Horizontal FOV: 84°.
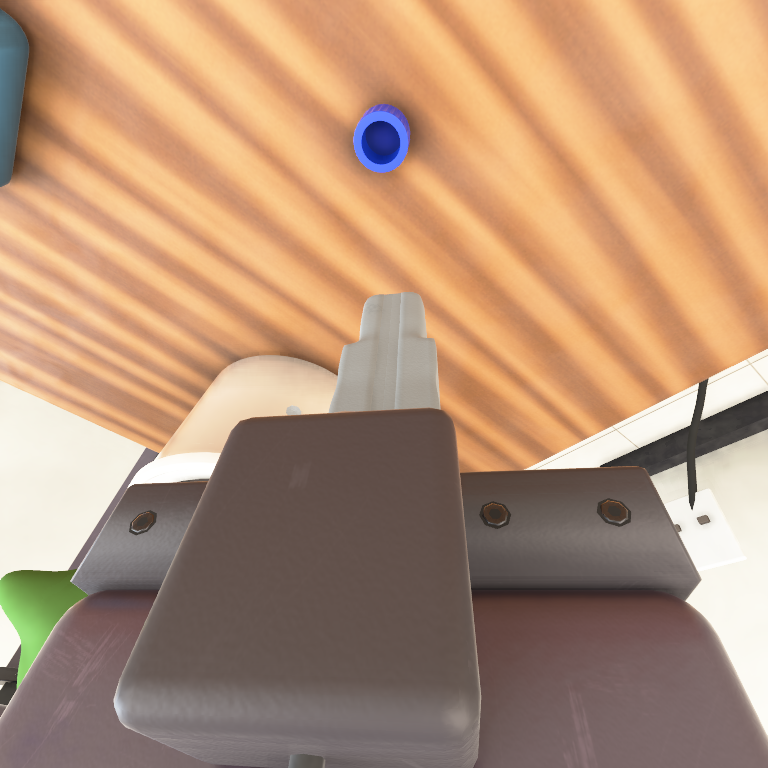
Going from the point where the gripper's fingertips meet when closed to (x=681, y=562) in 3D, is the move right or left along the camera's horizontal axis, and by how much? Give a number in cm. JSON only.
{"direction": "right", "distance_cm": 3.6}

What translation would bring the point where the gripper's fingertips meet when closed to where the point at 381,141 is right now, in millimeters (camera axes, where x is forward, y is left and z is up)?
(72, 6, 110)

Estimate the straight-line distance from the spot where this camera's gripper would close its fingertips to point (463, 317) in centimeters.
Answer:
15.8

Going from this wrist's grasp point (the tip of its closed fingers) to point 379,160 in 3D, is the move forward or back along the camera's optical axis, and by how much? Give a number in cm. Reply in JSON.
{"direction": "forward", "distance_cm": 7.0}

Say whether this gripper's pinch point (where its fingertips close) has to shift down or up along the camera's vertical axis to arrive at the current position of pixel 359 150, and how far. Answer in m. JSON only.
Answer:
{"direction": "up", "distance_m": 0.099}

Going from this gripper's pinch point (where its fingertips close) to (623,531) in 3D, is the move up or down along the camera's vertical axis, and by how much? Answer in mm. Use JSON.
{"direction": "down", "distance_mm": 43}

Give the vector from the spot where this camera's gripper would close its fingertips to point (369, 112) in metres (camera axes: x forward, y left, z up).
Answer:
(0.054, 0.012, 0.114)

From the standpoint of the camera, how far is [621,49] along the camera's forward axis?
19.5 cm

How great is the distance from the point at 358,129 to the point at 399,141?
2.7cm

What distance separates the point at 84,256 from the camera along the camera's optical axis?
29.9cm

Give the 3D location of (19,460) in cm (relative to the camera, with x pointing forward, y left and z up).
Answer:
(121.1, 104.4, -21.9)

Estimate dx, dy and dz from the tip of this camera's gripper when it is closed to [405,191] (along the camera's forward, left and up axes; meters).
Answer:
(0.091, -0.008, 0.091)

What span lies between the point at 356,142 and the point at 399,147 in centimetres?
2.5

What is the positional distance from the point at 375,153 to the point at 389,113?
0.092 feet

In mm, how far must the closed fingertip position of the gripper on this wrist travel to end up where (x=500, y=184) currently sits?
138

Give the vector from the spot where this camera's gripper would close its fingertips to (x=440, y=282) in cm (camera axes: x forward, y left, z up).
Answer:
(12.9, -3.3, 4.7)

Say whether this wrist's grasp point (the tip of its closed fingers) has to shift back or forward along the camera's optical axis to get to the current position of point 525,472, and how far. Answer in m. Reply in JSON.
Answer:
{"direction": "back", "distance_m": 0.084}

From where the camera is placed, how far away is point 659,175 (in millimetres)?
229

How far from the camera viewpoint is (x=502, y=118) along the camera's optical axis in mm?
218

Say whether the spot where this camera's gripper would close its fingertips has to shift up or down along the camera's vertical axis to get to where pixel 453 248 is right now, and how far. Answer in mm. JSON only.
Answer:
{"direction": "up", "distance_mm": 65}
